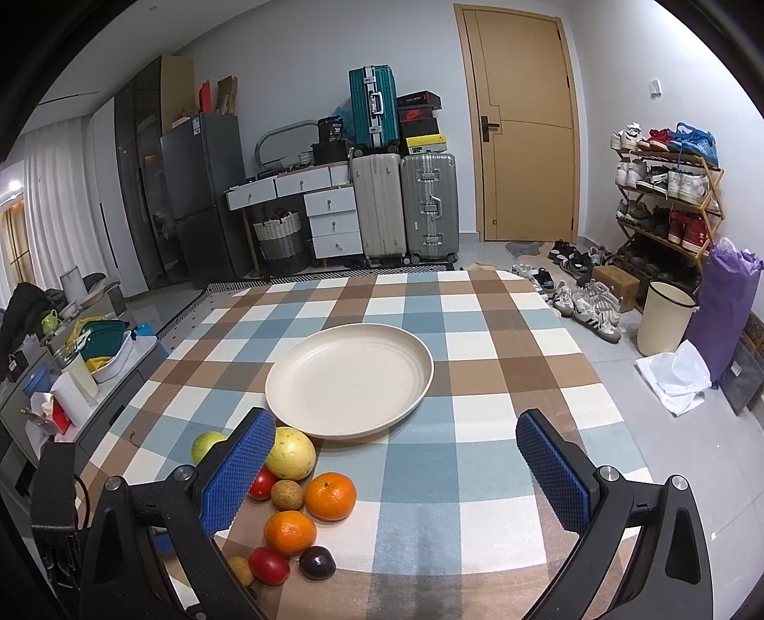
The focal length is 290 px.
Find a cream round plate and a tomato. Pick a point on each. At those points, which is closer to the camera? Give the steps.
Cream round plate: at (348, 382), depth ≈ 34.7 cm
Tomato: at (263, 483), depth ≈ 20.8 cm
Comparison: 20.8 < 34.7
Closer to the camera: tomato
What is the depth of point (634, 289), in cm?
115.5
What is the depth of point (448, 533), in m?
0.185
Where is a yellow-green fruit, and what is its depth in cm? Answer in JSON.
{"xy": [290, 459], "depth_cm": 21.6}
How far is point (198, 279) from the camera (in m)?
2.138
